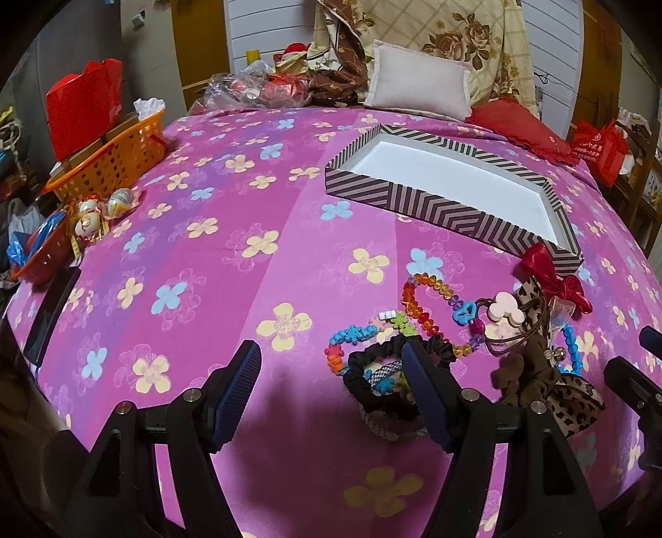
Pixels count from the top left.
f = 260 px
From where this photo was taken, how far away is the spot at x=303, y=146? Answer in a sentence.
In camera coordinates, the spot at x=303, y=146 has a depth of 0.394 m.
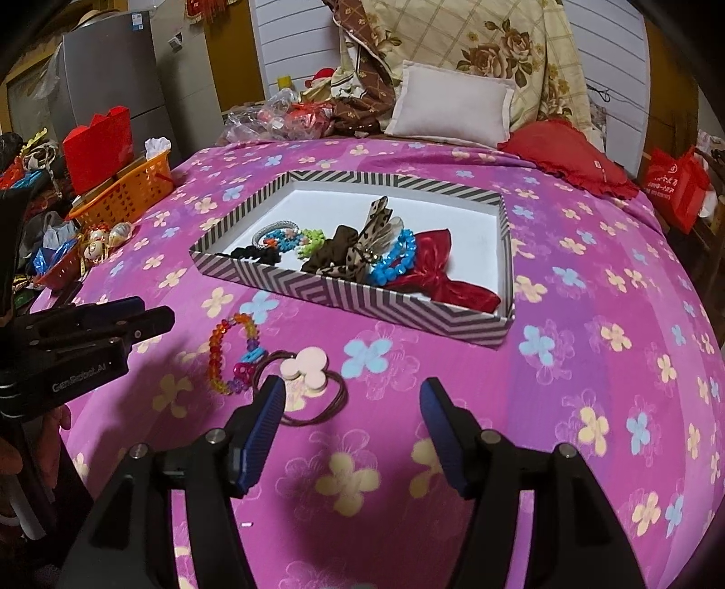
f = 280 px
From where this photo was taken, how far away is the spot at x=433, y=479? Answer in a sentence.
In camera coordinates, the spot at x=433, y=479 has a depth of 0.139 m.
